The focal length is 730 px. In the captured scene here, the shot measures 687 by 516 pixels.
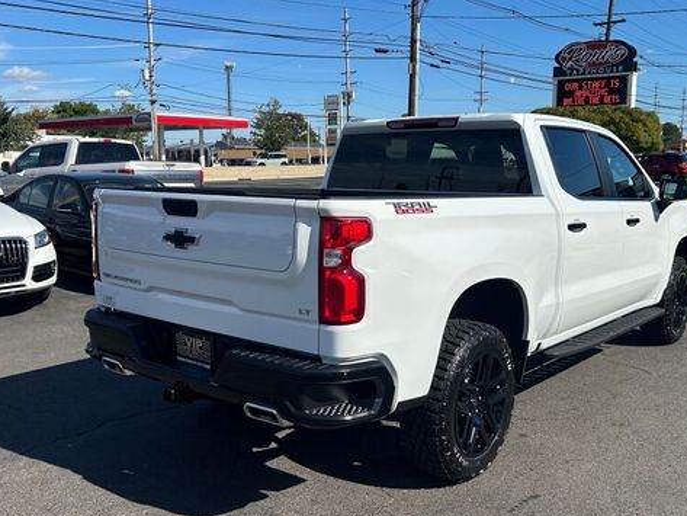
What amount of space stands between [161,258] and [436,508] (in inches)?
74.3

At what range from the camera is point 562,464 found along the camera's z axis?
13.4 ft

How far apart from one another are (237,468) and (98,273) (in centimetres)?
140

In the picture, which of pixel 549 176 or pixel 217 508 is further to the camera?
pixel 549 176

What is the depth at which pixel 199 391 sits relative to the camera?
366 cm

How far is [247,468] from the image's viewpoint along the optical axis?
406 centimetres

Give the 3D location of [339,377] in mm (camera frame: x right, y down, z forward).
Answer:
(-18, 502, 3080)

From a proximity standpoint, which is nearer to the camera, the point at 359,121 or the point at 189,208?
the point at 189,208

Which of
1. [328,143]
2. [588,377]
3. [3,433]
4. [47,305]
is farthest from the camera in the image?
[328,143]

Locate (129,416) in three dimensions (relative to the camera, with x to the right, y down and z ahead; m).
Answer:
(-1.41, 1.05, 4.86)

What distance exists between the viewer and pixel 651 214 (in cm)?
585

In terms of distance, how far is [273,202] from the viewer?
3.22 metres

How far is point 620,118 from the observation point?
33858mm

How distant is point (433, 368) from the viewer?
3522 mm

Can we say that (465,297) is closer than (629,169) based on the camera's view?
Yes

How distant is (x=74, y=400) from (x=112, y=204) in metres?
1.74

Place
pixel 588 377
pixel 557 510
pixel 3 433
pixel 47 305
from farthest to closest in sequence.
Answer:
1. pixel 47 305
2. pixel 588 377
3. pixel 3 433
4. pixel 557 510

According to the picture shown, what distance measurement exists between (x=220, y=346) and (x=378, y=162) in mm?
2174

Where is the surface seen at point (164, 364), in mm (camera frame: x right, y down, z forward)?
(-935, 555, 3842)

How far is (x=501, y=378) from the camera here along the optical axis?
4.04 meters

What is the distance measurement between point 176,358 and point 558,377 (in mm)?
3217

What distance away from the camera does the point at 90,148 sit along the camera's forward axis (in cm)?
1544

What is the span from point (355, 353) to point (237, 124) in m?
50.4
